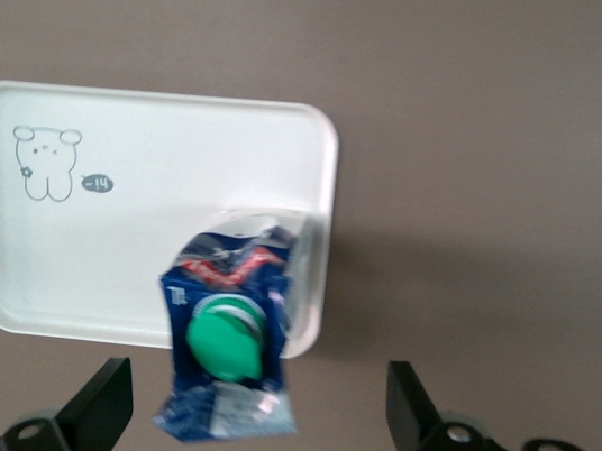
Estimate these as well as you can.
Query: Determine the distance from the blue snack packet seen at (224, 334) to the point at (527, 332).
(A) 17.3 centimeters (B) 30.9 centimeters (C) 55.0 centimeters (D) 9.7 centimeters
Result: B
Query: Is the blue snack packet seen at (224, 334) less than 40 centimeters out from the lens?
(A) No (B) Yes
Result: B
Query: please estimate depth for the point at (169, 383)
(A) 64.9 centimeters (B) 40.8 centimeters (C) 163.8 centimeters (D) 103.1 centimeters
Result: B
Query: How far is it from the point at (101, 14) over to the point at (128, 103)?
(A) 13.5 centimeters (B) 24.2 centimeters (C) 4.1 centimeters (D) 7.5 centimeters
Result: D
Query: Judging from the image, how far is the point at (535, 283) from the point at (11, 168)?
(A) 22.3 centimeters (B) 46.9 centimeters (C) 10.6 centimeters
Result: B
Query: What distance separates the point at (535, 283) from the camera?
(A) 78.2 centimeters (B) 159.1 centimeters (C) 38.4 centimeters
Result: C
